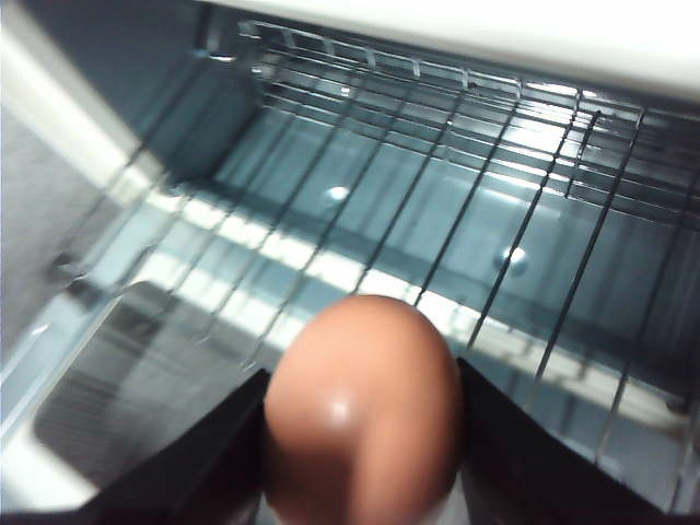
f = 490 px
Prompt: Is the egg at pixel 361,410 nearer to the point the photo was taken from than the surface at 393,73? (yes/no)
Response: yes

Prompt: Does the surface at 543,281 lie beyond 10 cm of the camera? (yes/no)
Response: yes

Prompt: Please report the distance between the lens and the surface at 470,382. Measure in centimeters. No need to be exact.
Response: 11 cm from the camera.

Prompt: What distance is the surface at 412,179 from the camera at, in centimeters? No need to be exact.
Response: Roughly 27 cm from the viewpoint.

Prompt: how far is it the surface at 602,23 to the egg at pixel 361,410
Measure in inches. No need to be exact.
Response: Estimated: 4 in.

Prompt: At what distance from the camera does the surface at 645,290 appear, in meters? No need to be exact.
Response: 0.22 m from the camera.

